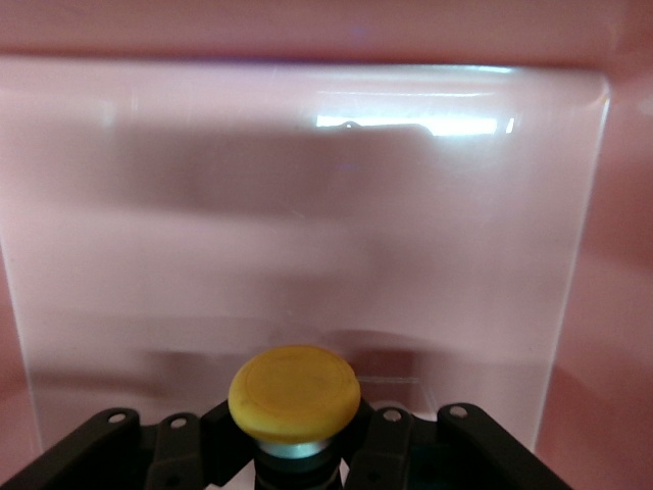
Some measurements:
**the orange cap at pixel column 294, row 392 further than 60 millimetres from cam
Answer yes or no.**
Yes.

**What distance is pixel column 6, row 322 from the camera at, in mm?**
Pixel column 6, row 322 sits about 164 millimetres away.

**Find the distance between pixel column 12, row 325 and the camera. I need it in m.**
Somewhere near 0.166 metres.

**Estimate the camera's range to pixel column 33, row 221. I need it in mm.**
Estimated at 156 millimetres.

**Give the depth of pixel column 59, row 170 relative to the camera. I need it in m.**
Depth: 0.150 metres.

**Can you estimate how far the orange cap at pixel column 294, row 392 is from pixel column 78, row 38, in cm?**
Estimated: 13.6 centimetres.

